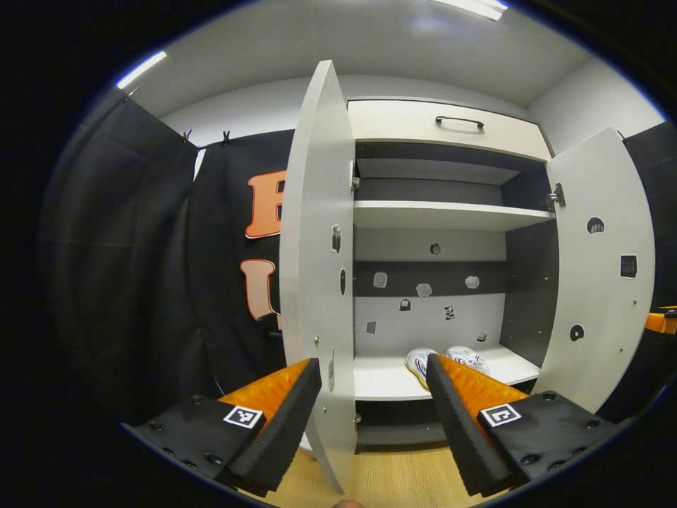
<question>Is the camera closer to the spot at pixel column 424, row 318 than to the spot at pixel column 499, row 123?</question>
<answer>nope</answer>
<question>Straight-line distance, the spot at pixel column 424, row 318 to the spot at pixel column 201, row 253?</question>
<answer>36.4in</answer>
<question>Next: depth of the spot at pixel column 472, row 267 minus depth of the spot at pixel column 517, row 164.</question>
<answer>8.7in</answer>
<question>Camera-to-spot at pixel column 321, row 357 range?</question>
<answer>7.8in</answer>
